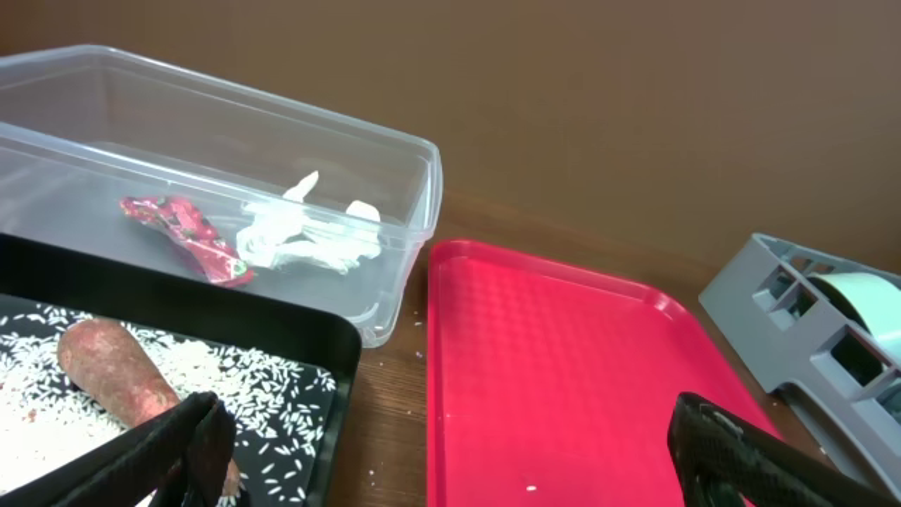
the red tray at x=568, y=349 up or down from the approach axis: down
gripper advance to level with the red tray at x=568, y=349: 25.3 centimetres
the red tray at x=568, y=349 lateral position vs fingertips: right: 10.2 centimetres
